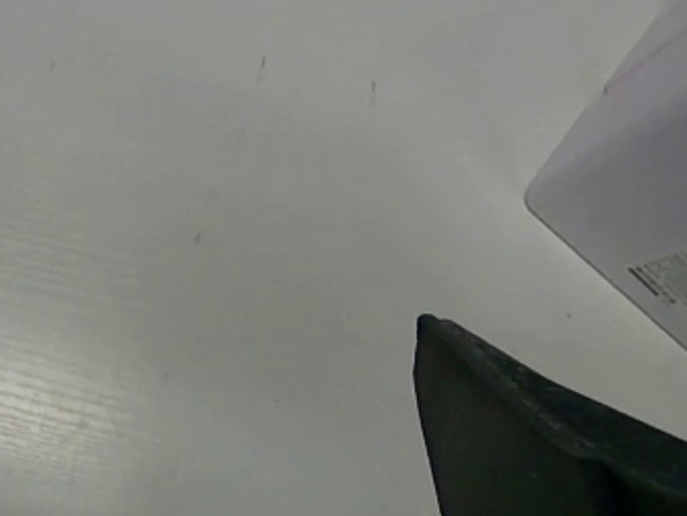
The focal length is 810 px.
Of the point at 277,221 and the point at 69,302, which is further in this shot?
the point at 277,221

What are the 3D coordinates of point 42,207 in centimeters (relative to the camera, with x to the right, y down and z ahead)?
(-14.3, -2.4, 36.8)

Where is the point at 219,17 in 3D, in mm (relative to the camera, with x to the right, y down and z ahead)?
(-67, -130, 430)

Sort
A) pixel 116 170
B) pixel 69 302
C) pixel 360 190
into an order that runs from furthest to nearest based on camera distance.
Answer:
pixel 360 190 > pixel 116 170 > pixel 69 302

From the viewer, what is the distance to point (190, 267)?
388mm

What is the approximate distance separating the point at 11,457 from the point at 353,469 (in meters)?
0.16

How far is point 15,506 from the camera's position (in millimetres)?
331

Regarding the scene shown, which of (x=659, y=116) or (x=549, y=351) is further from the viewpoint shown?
(x=549, y=351)

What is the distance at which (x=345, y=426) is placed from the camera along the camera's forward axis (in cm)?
39.5

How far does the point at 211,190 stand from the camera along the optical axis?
0.40 metres

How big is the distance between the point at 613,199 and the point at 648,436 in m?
0.34

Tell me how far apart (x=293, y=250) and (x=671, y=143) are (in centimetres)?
17.6

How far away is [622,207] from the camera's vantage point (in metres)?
0.42

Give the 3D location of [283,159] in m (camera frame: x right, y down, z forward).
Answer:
(-0.032, -0.051, 0.421)

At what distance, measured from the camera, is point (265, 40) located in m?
0.44

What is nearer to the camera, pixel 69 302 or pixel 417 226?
pixel 69 302

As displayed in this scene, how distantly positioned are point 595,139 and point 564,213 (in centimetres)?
4.9

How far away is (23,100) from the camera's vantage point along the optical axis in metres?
0.38

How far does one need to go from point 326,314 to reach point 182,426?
9.1cm

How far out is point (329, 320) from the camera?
0.41 metres

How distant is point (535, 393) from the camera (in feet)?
0.35

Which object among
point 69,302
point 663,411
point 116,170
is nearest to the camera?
point 69,302

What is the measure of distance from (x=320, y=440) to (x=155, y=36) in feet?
0.73
